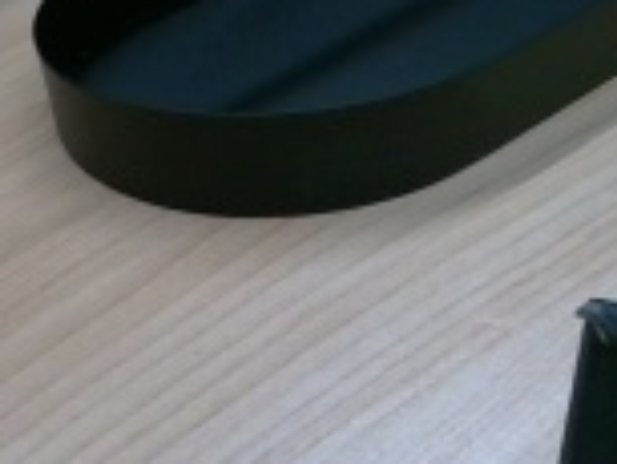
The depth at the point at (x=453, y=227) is 23 centimeters.
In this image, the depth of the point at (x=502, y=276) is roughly 21 centimeters.
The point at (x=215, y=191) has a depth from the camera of 23 centimeters.
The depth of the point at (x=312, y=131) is 22 centimeters.
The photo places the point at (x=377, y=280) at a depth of 21 centimeters.
